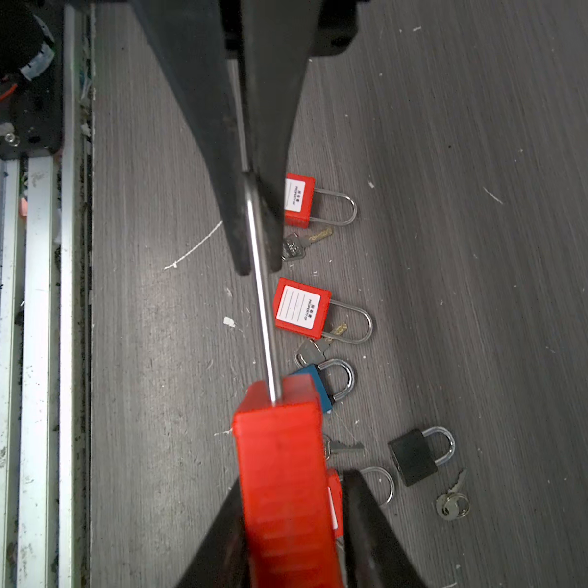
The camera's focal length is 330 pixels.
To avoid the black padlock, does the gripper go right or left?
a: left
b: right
a
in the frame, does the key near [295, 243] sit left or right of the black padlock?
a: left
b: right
a
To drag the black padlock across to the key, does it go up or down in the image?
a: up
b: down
a
